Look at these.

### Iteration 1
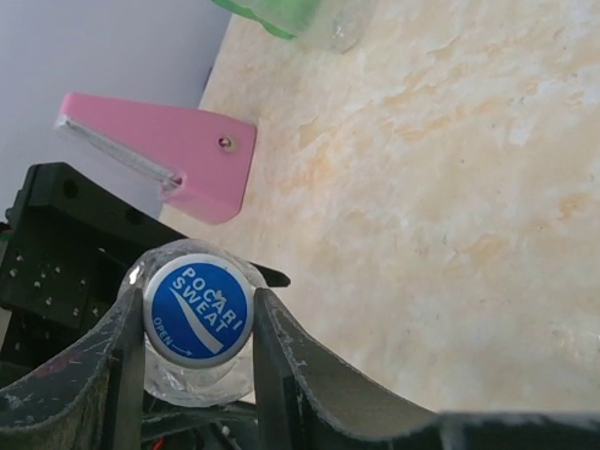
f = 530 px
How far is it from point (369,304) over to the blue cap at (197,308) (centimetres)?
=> About 24.7 centimetres.
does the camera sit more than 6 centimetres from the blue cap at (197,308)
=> Yes
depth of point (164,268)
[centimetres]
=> The depth is 12.9 centimetres.

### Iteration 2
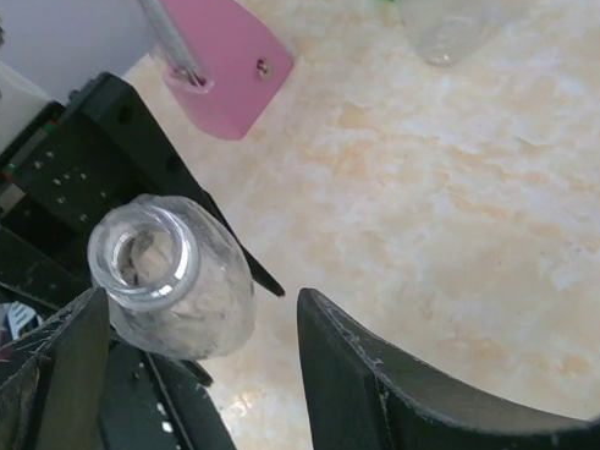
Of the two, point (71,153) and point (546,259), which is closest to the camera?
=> Point (71,153) is nearer.
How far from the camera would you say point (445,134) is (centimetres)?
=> 44.2 centimetres, roughly.
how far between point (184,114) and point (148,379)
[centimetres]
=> Estimated: 29.7 centimetres.
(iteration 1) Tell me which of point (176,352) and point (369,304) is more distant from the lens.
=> The more distant is point (369,304).
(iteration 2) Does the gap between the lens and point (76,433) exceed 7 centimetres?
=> Yes

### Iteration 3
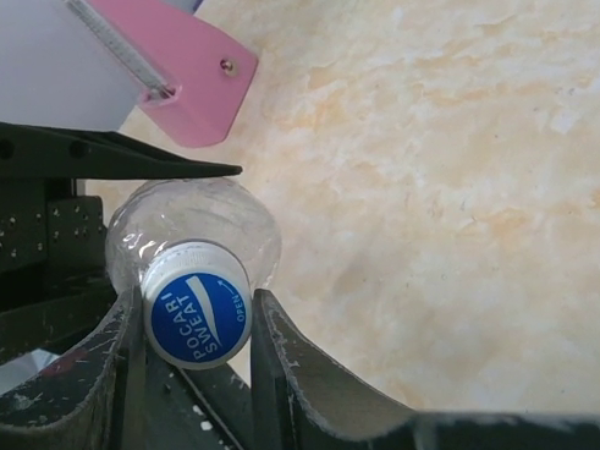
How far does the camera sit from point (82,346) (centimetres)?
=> Around 9.4 centimetres.

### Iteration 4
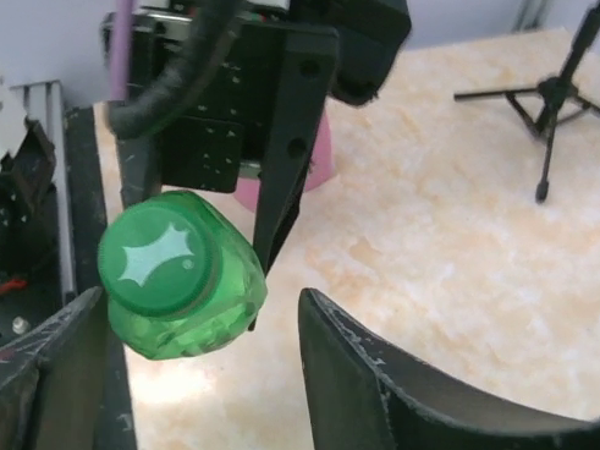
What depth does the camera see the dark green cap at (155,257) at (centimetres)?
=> 12.5 centimetres.
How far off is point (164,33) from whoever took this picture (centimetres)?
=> 21.2 centimetres.
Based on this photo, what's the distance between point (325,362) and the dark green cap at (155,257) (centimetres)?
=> Around 4.7 centimetres, point to point.
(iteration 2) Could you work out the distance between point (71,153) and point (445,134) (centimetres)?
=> They're about 31.5 centimetres apart.
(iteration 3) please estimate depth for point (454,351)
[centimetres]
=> Around 30.4 centimetres.
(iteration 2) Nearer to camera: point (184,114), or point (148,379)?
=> Point (148,379), it seems.
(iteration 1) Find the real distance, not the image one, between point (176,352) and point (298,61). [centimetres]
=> They're about 47.1 centimetres apart.
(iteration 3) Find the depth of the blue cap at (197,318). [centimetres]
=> 13.2 centimetres from the camera.
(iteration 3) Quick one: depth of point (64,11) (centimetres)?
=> 45.4 centimetres.
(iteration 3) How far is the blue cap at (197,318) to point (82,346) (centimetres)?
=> roughly 4.1 centimetres
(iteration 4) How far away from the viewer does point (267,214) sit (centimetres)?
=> 22.5 centimetres or so.
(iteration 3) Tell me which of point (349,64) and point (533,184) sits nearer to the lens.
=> It looks like point (533,184) is nearer.
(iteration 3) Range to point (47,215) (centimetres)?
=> 22.6 centimetres or so.
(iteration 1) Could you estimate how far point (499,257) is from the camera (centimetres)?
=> That's 29.7 centimetres.
